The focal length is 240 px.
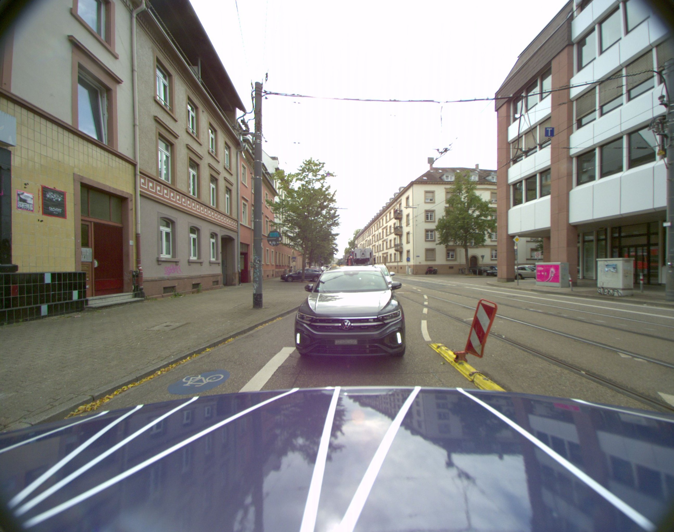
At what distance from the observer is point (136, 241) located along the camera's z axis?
28.4 feet

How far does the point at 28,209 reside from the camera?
5616 mm

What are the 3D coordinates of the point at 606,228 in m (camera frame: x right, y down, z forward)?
(17.53, -2.61, 15.45)

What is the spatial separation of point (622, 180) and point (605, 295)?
5935 millimetres

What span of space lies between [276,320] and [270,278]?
2231 centimetres

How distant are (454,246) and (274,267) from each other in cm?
2879

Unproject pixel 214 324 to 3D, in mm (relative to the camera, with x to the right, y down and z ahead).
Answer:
(-3499, 1584, 6702)

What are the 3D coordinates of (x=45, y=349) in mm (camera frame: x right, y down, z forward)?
(-5402, 1492, 4365)

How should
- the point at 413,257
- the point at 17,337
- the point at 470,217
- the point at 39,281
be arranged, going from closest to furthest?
1. the point at 17,337
2. the point at 39,281
3. the point at 470,217
4. the point at 413,257

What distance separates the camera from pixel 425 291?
1481cm

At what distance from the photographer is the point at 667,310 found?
8497 mm

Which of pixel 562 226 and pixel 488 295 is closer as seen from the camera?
pixel 488 295

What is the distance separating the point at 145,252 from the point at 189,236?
3.23 meters

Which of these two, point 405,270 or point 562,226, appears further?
point 405,270

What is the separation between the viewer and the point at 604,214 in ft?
40.9

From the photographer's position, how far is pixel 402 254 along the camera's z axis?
1816 inches

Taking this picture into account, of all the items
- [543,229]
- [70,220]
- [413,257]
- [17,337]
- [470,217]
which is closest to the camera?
[17,337]

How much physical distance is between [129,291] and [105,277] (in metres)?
0.83

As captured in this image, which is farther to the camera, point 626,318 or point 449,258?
point 449,258

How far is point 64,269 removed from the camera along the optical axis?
6.39 metres

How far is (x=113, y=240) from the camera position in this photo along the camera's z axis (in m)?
8.01

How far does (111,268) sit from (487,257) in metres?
44.9

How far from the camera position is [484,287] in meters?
17.5
